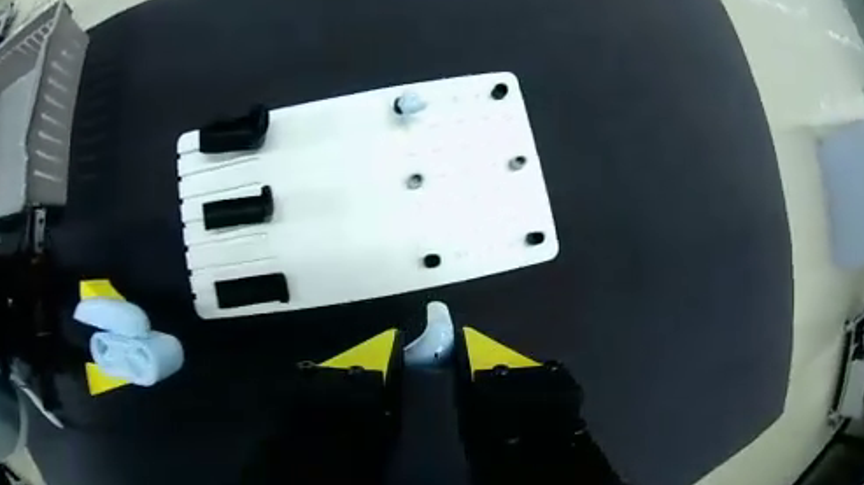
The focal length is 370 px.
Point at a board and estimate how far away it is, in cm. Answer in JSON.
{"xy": [463, 214], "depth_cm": 27.6}
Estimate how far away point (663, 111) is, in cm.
31.0
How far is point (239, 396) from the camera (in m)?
0.242
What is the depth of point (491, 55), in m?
0.300
